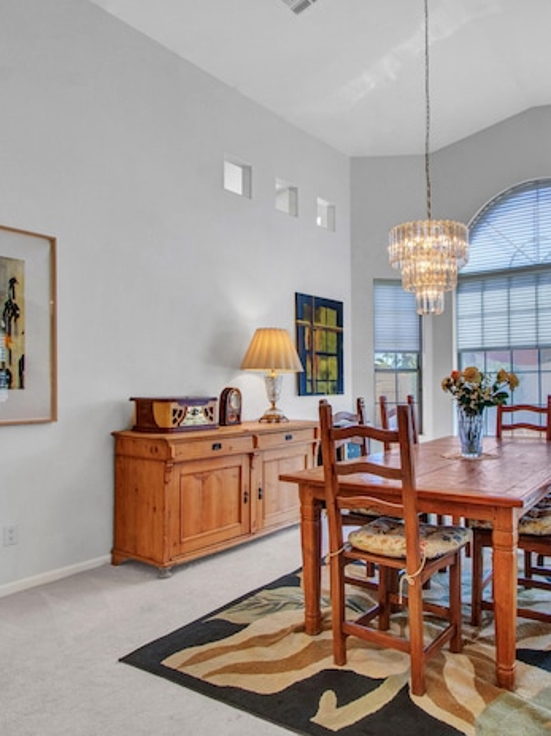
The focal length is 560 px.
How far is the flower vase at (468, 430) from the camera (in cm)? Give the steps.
Edges: (470, 411), (470, 459)
Actual size ~ 26.9 cm
Size in the image = 459 - 411 = 48 px
Distance from the camera = focal length * actual size / size in the image = 560 * 26.9 / 48 = 313.8 cm
